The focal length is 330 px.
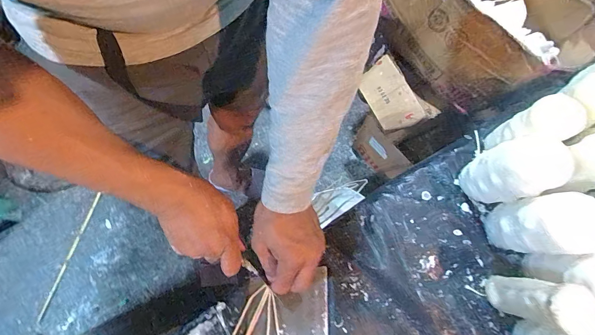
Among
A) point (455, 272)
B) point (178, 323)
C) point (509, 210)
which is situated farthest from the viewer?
point (178, 323)

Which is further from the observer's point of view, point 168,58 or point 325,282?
point 325,282

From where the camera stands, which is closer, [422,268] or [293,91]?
[293,91]

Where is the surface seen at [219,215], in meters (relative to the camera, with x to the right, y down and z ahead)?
(-0.093, 0.057, 0.392)

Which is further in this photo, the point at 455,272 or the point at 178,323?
the point at 178,323

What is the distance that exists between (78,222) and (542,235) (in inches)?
48.45

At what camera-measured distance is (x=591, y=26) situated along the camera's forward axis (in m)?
0.682

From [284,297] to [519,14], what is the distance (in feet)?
2.441

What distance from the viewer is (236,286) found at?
1.025m

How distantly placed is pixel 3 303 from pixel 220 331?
103.7cm

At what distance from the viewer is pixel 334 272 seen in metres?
0.435

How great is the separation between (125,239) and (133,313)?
23.0cm

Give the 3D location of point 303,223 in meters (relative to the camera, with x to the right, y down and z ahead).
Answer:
(0.006, 0.062, 0.379)

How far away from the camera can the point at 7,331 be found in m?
0.962

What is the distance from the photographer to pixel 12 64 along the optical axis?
267mm

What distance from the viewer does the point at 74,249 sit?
1.056m

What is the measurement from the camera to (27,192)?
1083 mm

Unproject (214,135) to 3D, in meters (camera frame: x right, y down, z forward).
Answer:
(-0.214, -0.083, 0.839)

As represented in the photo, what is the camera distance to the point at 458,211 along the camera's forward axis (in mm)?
467

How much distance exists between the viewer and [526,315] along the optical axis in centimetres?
38.6

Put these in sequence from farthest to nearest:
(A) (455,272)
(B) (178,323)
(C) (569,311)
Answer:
(B) (178,323) → (A) (455,272) → (C) (569,311)

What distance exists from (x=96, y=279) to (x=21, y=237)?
29.4 cm

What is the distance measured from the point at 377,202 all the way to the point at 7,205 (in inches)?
48.17
